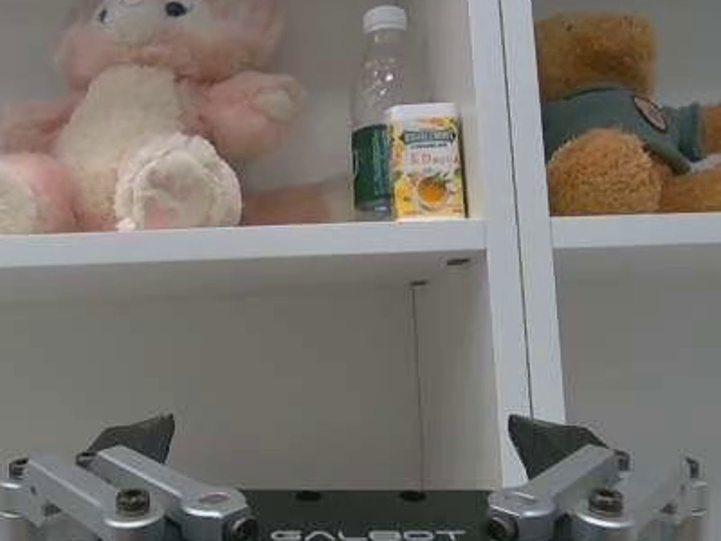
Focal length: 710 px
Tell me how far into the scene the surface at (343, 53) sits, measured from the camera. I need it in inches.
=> 25.7 in
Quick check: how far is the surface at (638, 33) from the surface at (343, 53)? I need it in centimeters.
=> 25.1 cm
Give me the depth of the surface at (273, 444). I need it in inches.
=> 24.1 in
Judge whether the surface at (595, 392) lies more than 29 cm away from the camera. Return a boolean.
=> true
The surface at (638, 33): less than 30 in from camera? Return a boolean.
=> true
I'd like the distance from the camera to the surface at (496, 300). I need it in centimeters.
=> 40.1 cm
